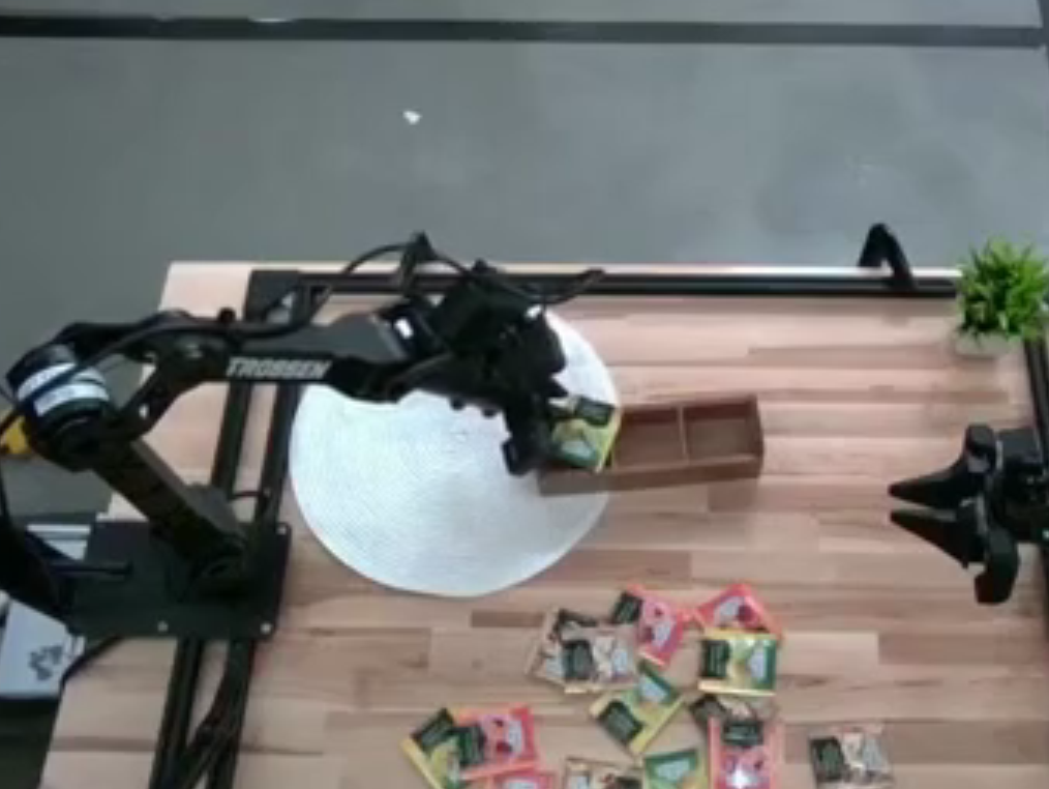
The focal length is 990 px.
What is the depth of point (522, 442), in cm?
96.0
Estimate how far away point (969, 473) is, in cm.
91.3
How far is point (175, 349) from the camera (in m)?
0.70
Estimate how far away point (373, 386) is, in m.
0.85
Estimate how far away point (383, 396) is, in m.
0.86
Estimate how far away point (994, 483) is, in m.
0.91
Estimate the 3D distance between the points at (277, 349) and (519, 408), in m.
0.28
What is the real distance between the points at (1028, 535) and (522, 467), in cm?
47.2
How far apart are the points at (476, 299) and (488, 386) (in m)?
0.11
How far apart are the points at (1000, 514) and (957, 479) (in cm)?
5.8
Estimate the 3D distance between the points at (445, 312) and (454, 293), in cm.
1.9
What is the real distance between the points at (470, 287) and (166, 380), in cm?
26.3
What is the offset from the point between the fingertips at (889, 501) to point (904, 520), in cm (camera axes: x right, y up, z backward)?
0.9, -1.6, 2.0
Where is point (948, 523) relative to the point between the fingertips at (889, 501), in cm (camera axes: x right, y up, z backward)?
4.4, -1.7, 3.4
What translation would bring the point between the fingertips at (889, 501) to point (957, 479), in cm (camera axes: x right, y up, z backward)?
6.4, 2.0, -0.3
